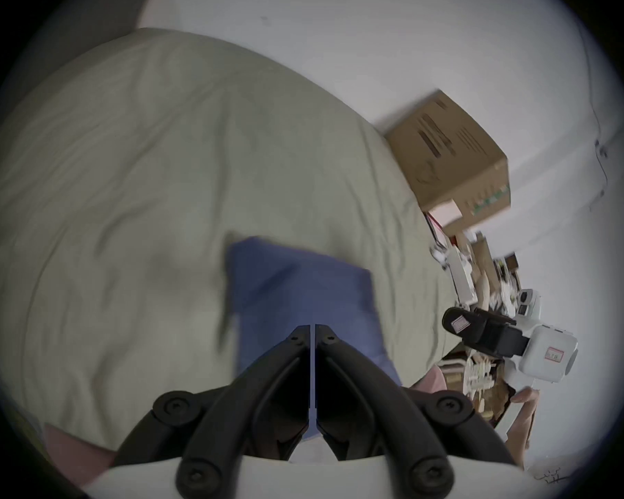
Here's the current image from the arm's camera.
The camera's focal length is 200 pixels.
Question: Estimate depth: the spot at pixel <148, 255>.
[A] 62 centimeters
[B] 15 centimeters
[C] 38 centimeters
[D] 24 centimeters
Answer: B

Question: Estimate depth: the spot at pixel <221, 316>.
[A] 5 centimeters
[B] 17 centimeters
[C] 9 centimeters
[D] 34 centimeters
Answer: B

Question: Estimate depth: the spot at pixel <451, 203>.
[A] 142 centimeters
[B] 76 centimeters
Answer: B

